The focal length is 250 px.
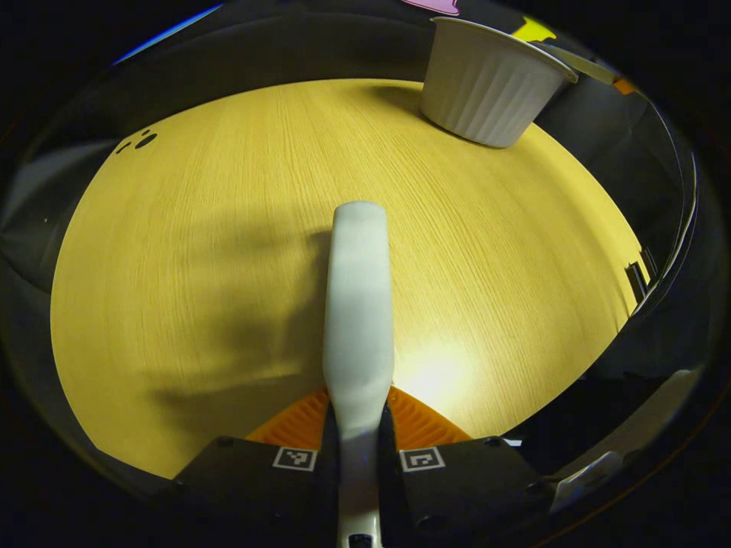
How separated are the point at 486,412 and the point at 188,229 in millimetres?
290

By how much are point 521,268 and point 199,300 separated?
10.49 inches

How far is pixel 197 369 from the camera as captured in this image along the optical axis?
0.419ft

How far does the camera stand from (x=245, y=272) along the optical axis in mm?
155

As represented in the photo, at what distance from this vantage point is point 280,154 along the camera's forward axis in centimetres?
19.4

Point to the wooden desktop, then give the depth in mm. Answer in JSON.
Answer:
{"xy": [210, 266], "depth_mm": 153}

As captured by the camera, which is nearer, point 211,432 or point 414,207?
point 211,432

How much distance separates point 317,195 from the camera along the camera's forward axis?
0.600 feet

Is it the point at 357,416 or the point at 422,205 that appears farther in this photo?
the point at 422,205

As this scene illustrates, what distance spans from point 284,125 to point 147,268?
0.216 meters

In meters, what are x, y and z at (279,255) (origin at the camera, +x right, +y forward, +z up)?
(-0.060, 0.163, 0.015)

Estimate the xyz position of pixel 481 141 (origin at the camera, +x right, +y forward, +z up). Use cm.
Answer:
(15.2, 24.5, 19.4)

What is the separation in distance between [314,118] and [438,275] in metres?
0.240

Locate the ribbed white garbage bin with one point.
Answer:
(488, 84)

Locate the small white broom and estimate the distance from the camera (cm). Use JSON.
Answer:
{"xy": [359, 304], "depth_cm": 10.5}

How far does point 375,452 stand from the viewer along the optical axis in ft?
0.261

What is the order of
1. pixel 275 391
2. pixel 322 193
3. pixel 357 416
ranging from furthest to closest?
pixel 322 193
pixel 275 391
pixel 357 416

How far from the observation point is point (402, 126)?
0.780 ft

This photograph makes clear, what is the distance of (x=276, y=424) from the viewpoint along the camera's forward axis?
8.1cm

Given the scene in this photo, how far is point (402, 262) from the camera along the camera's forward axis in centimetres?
17.3
